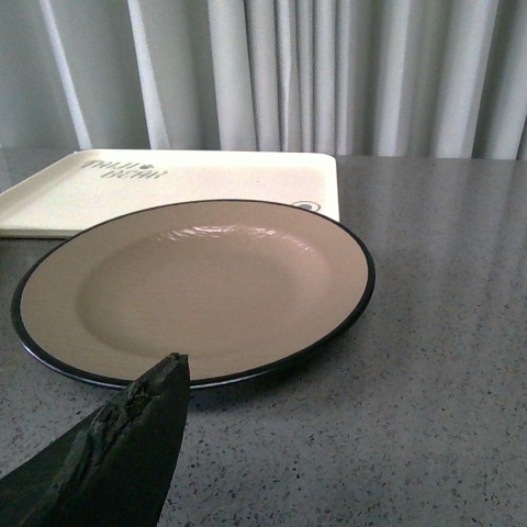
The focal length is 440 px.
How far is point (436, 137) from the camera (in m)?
0.72
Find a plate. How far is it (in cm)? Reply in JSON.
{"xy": [239, 286], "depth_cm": 33.4}
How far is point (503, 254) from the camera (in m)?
0.42
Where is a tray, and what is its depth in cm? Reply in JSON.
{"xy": [91, 187], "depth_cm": 55.6}
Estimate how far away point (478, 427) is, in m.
0.24
